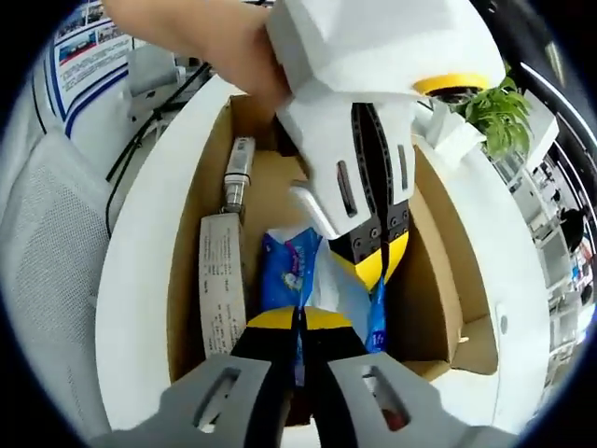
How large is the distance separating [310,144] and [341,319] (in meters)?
0.083

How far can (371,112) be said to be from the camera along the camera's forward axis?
84 mm

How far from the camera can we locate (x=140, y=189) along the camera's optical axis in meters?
0.206

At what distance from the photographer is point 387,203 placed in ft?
0.332

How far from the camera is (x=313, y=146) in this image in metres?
0.071

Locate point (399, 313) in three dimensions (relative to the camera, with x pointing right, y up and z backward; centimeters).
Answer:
(7.7, -7.1, -12.6)

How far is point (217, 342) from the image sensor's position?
0.286 ft

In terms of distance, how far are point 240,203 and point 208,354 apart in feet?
0.471

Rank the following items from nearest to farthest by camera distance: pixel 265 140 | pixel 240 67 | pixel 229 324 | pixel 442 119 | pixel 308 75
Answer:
1. pixel 308 75
2. pixel 240 67
3. pixel 229 324
4. pixel 265 140
5. pixel 442 119

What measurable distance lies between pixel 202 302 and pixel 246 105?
21.7cm

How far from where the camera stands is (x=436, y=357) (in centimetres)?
8.0

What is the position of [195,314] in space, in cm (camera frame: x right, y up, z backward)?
(-6.8, -6.1, -10.5)

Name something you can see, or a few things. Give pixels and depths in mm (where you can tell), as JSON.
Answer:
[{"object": "plant", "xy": [499, 112]}, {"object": "blue packet", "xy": [284, 275], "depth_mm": 138}, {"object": "small cylindrical bottle", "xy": [235, 175], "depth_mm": 199}, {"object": "long white printed leaflet", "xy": [222, 285], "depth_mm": 106}]

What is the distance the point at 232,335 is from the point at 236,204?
0.425ft

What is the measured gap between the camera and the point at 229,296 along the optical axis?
10.3 centimetres

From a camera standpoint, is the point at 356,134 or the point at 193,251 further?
the point at 193,251

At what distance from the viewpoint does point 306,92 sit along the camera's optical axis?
2.07 inches

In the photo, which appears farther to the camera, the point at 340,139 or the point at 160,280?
the point at 160,280
